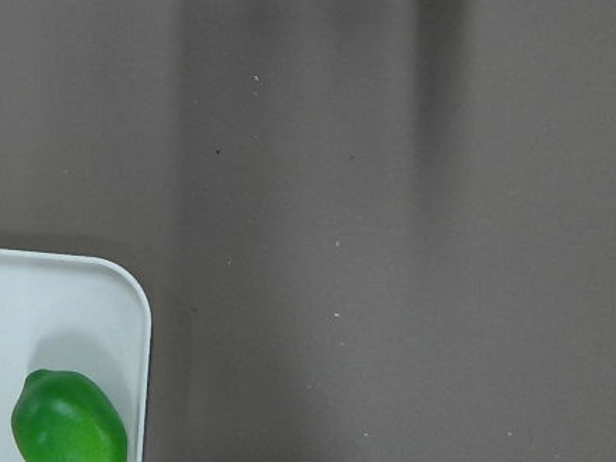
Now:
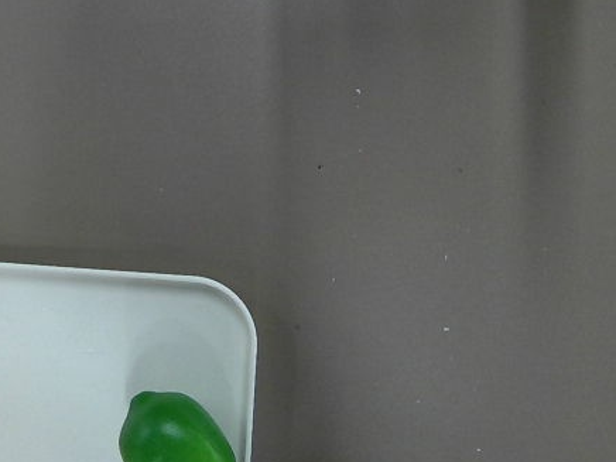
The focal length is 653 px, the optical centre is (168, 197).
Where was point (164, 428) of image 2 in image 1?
[52, 405]
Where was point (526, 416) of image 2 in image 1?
[412, 401]
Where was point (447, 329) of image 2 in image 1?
[337, 315]
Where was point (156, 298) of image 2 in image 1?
[58, 279]
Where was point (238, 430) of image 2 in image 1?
[132, 409]
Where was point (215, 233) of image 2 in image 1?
[116, 216]
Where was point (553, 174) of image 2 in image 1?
[442, 163]
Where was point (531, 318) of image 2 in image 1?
[419, 305]
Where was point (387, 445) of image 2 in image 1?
[278, 428]
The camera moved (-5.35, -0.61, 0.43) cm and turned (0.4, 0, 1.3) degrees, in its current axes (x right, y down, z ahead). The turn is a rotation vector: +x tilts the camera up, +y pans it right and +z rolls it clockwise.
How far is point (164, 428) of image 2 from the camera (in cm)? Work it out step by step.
Match in image 1: (52, 405)
Lens distortion: small
Corrected for the turn = (52, 405) rotated by (-0.4, 0, -1.3) degrees = (57, 413)
Parallax in x = 57 - 164 = -107 px
Pixels from centre = 57 - 168 = -111 px
Depth = (focal length · move right - pixels from centre · move ahead) / parallax = (653 · (-5.35) - (-111) · 0.43) / (-107) = (-3493.55 - (-47.73)) / (-107) = -3445.82 / (-107) = 32.2 cm
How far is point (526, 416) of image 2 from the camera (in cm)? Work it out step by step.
Match in image 1: (412, 401)
Lens distortion: small
Corrected for the turn = (412, 401) rotated by (-0.4, 0, -1.3) degrees = (417, 400)
Parallax in x = 417 - 526 = -109 px
Pixels from centre = 417 - 168 = 249 px
Depth = (focal length · move right - pixels from centre · move ahead) / parallax = (653 · (-5.35) - 249 · 0.43) / (-109) = (-3493.55 - 107.07) / (-109) = -3600.62 / (-109) = 33.0 cm
